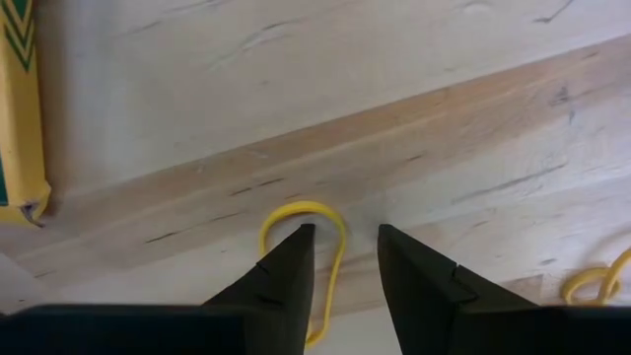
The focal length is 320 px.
Need depth of the point at column 394, row 72 from the camera. No need to be exact.
Answer: about 74 mm
Guess how far the point at column 400, row 210 is from the lens. No need to be exact.
Answer: about 100 mm
Order the point at column 304, row 134 and the point at column 198, row 277 by distance to the camera: which is closest?
Answer: the point at column 304, row 134
What distance separates the point at column 20, row 195 from the camera? No need to be exact.
Answer: about 81 mm
How far into the scene is the point at column 518, row 60, counting from the camera? No need to be exact.
Answer: about 74 mm
how far away is the point at column 20, row 195 from the point at column 304, row 134
No need to be exact.
Answer: about 75 mm
